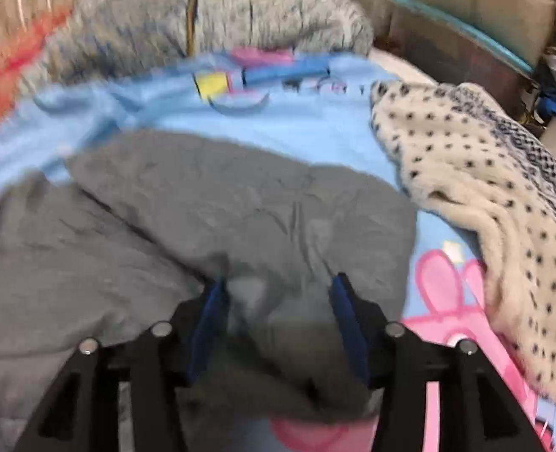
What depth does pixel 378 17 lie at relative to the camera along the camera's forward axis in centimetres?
48.3

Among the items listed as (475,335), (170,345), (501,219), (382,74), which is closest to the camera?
(170,345)

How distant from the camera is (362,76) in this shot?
377mm

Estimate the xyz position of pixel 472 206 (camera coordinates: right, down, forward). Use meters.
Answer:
(0.188, -0.017, 0.201)

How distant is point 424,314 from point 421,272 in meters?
0.04

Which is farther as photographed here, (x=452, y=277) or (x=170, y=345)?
(x=452, y=277)

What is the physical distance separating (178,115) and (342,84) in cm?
25.6

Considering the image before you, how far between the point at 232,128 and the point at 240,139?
0.079 feet

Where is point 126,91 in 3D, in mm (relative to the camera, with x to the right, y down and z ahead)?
(-214, -187, 286)

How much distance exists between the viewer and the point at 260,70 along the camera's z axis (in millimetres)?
346

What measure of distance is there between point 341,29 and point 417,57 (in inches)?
8.86

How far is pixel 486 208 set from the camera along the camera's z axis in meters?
0.19

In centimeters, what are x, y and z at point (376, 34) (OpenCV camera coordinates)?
(26.6, -51.0, 52.1)

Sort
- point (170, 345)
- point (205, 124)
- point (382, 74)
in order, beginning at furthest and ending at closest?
point (382, 74), point (205, 124), point (170, 345)

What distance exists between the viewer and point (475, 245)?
0.655 ft

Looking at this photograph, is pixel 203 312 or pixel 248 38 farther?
pixel 248 38

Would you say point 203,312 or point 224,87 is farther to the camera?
point 224,87

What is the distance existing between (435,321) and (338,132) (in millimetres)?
234

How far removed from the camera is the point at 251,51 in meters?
0.34

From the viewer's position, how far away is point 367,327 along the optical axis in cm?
8.1

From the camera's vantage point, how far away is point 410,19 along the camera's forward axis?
1.305 feet

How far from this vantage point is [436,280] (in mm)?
187

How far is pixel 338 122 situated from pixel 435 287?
0.748 feet
